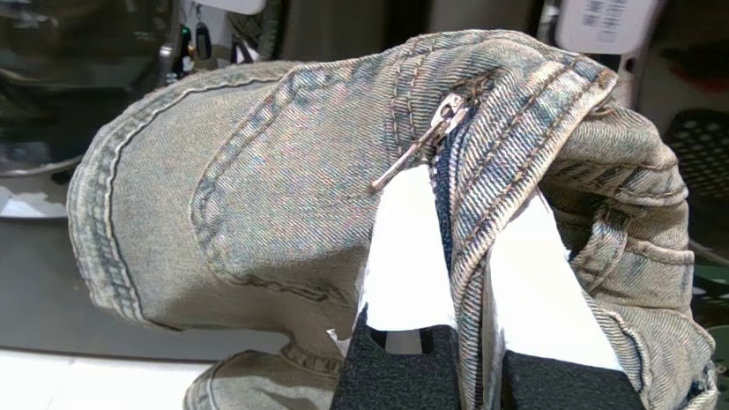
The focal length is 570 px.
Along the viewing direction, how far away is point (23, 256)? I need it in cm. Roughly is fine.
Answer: 61cm
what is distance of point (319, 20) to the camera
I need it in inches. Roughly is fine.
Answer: 16in
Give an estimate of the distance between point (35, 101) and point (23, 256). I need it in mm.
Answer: 215mm
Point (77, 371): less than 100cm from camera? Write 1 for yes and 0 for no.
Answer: 1
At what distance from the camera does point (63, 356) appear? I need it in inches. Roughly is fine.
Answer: 31in
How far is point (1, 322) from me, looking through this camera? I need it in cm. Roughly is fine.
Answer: 72cm
